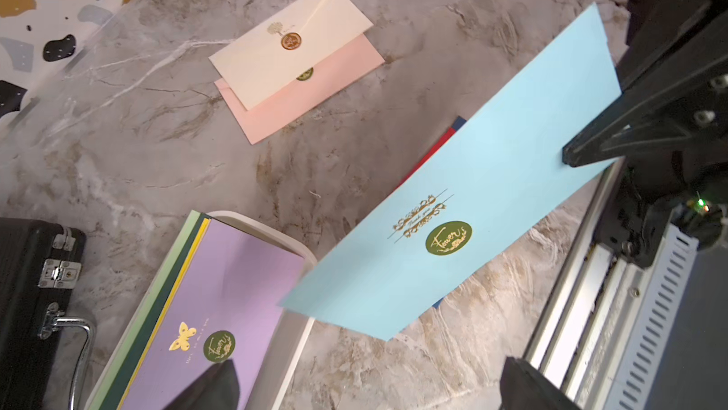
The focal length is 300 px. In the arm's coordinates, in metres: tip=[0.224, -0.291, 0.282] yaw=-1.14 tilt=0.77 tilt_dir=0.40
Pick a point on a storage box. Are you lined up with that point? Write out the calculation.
Storage box: at (298, 344)
Going straight down, the gripper lands at: (365, 334)
Gap right in the picture ≈ -0.063 m
Gap up in the picture ≈ -0.015 m
Picture right, in the arm's axes = (cos(yaw), sin(yaw)) = (cos(-1.14), sin(-1.14)) = (0.418, -0.909)
Picture up, in the arm's axes = (-sin(yaw), cos(yaw)) = (0.909, 0.418)
Move = gap right × picture right + gap up × picture up = -0.063 × (0.418, -0.909) + (-0.015) × (0.909, 0.418) = (-0.040, 0.051) m
Target = tip + move = (0.224, -0.291) + (-0.040, 0.051) = (0.184, -0.240) m
Distance to move = √((-0.040)² + 0.051²) = 0.065 m
Lined up (within 0.02 m)? 0.065 ≥ 0.02, so no
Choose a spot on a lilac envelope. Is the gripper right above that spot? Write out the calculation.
Lilac envelope: at (233, 293)
Going straight down, the gripper lands at: (365, 334)
Gap right in the picture ≈ -0.136 m
Gap up in the picture ≈ 0.030 m
Picture right, in the arm's axes = (cos(yaw), sin(yaw)) = (cos(-1.14), sin(-1.14)) = (0.418, -0.909)
Picture up, in the arm's axes = (-sin(yaw), cos(yaw)) = (0.909, 0.418)
Move = gap right × picture right + gap up × picture up = -0.136 × (0.418, -0.909) + 0.030 × (0.909, 0.418) = (-0.030, 0.136) m
Target = tip + move = (0.224, -0.291) + (-0.030, 0.136) = (0.194, -0.155) m
Distance to move = √((-0.030)² + 0.136²) = 0.139 m
Lined up (within 0.02 m)? 0.139 ≥ 0.02, so no
